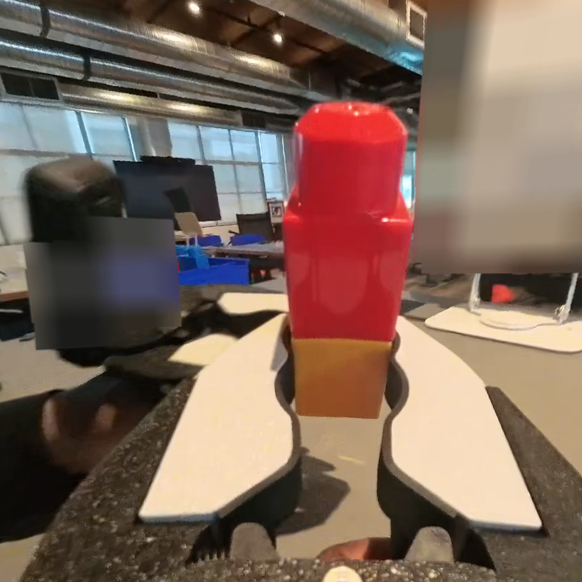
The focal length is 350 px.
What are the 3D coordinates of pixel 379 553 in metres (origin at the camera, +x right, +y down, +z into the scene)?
(0.051, 0.152, 0.182)

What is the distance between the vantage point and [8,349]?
0.666 meters

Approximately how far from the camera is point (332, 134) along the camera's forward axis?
0.079m

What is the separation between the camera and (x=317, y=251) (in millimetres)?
90

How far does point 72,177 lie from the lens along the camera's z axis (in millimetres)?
183

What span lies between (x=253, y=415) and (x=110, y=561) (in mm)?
35

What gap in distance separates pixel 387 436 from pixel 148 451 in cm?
4.9

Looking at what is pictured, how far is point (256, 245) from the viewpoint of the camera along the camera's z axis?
11.737 ft

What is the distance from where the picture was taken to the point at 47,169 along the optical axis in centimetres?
18.2

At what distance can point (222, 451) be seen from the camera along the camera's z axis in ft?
0.233

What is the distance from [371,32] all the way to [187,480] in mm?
4692

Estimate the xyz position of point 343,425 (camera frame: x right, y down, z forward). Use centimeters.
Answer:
(5.0, 12.6, 31.3)

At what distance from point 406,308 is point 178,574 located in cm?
65.9

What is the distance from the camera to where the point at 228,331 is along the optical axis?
0.784ft

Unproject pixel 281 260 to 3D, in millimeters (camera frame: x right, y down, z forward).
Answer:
(-51, -236, 3029)

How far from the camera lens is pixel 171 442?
75 mm

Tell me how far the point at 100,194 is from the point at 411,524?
19.4 cm
